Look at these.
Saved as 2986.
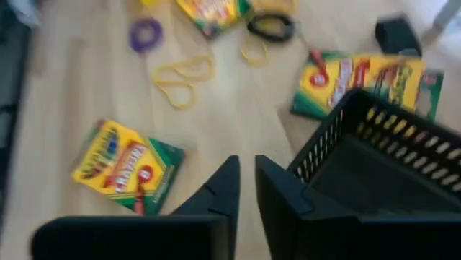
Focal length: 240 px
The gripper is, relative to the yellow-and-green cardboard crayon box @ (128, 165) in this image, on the right.
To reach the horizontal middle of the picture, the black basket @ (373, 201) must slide left.
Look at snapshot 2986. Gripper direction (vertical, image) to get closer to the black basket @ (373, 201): down.
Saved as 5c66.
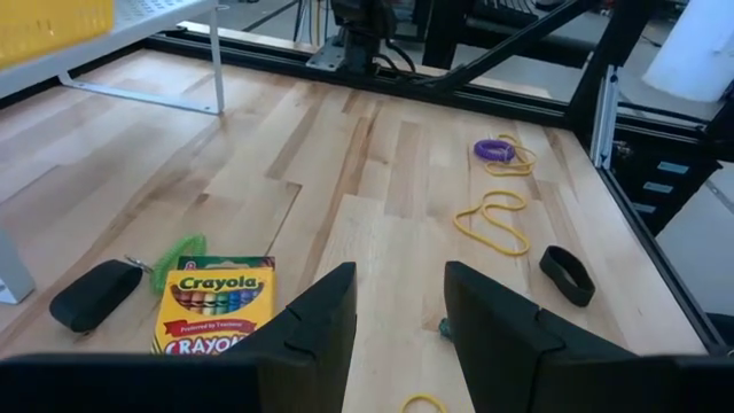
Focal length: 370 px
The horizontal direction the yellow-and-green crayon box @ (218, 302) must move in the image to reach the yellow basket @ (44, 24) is left.
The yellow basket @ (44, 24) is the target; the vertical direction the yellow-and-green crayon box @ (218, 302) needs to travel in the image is up.
